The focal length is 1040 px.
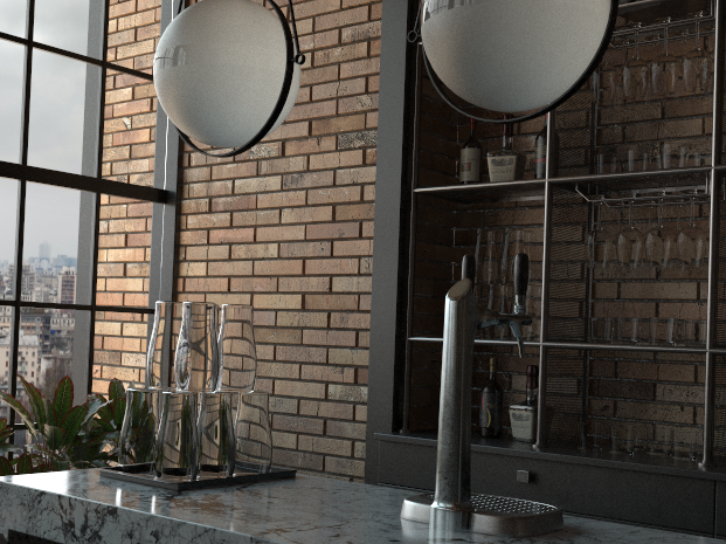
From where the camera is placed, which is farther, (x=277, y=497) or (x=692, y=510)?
(x=692, y=510)

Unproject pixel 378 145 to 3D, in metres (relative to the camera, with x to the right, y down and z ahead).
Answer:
(0.06, -0.49, 4.09)

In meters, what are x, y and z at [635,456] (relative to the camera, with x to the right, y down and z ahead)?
(0.89, 0.61, 3.46)

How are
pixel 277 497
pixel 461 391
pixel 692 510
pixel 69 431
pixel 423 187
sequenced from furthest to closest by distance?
pixel 423 187
pixel 69 431
pixel 692 510
pixel 277 497
pixel 461 391

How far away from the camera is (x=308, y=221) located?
14.1 feet

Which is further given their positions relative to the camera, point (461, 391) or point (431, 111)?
point (431, 111)

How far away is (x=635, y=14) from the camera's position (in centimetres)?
372

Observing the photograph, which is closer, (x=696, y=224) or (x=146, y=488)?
(x=146, y=488)

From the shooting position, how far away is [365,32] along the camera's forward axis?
4.19m

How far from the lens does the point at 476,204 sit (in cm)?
429

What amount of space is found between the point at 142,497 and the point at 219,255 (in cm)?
254

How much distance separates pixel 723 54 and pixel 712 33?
0.29 meters

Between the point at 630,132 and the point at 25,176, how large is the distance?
237 centimetres

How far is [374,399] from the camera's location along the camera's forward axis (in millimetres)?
4009

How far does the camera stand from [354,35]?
4218 mm

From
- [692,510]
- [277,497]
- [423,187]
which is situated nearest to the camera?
[277,497]

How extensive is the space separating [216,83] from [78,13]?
2473mm

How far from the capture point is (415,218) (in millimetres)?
4033

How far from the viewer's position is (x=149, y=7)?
15.5 ft

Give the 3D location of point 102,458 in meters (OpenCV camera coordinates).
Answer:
(-0.98, 0.70, 3.83)

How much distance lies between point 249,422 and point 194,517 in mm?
572

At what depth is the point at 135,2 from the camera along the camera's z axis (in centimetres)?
467

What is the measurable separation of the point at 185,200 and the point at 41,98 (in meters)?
0.82
